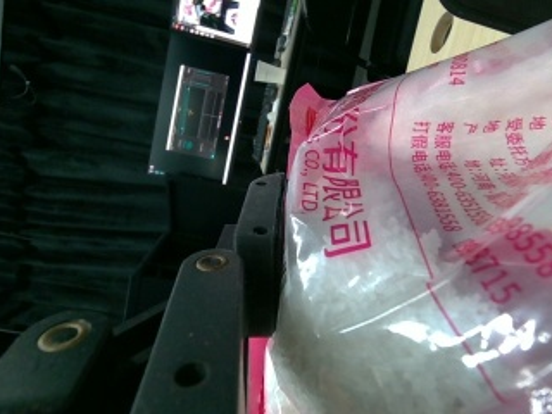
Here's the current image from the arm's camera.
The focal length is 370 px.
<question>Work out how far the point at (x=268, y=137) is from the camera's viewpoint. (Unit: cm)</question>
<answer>131.2</answer>
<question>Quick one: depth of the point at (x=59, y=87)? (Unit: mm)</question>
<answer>2075</answer>
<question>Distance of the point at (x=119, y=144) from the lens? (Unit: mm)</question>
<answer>2107</answer>
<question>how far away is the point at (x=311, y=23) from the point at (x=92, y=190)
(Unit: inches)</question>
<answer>64.4</answer>
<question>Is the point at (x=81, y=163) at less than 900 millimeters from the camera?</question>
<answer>No</answer>
